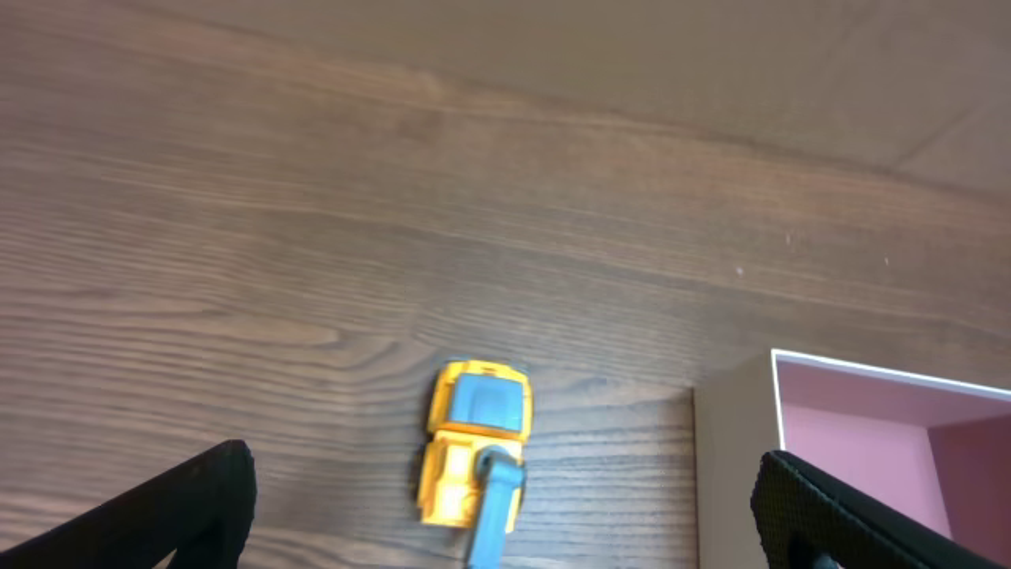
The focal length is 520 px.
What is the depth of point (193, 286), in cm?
34.1
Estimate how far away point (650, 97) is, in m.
0.455
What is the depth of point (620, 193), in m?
0.437
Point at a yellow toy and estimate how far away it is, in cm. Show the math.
Pixel: (482, 402)
Edge pixels: (465, 527), (488, 363)
Size in pixels = √((488 - 465)² + (527 - 363)²) = 166 px
Actual size ≈ 9.2 cm
Distance = focal length × actual size / size in pixels = 520 × 9.2 / 166 = 28.8 cm
